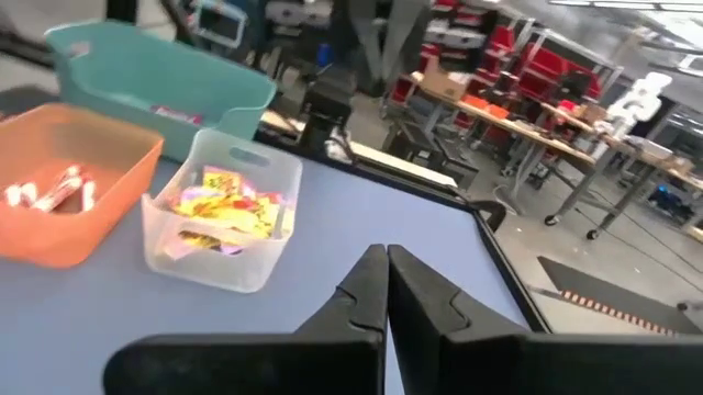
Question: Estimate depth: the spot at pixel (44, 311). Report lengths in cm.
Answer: 28.0 centimeters.

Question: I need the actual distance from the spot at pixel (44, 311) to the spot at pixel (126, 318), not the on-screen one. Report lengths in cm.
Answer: 5.8 centimeters.

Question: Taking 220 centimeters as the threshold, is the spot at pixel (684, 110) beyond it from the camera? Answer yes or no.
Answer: Yes.

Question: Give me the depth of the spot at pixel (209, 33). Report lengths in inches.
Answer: 92.6 inches.

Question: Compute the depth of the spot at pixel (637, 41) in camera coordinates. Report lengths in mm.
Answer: 4303 millimeters.

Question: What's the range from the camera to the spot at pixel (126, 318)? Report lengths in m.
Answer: 0.300 meters.

